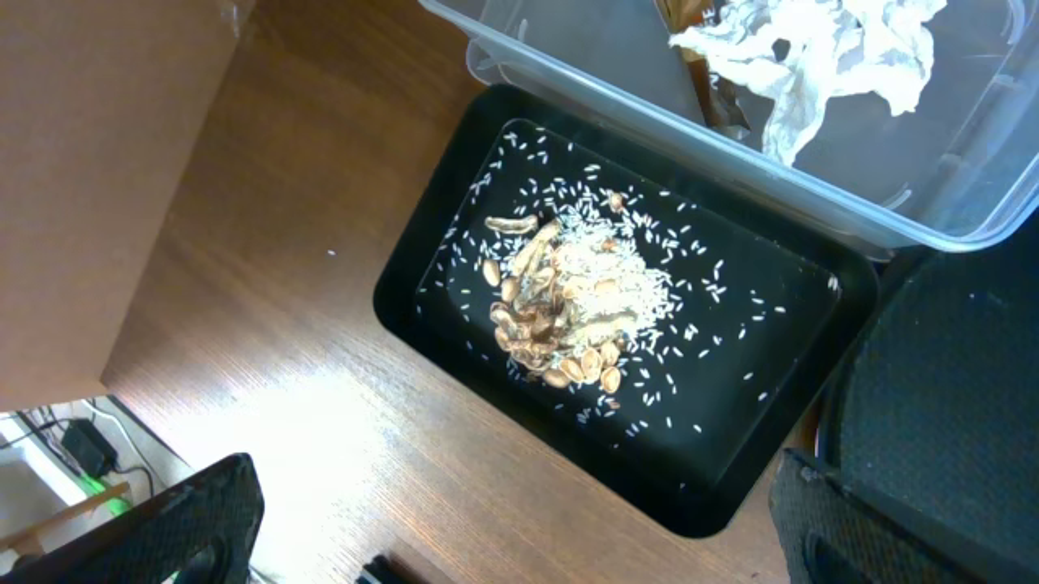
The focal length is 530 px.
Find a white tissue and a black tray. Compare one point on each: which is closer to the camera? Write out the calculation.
White tissue: at (861, 41), depth ≈ 27.8 cm
Black tray: at (684, 469), depth ≈ 34.0 cm
Compare the depths: 27.8 < 34.0
Closer: white tissue
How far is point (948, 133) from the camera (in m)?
0.296
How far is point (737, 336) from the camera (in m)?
0.331
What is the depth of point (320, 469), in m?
0.440
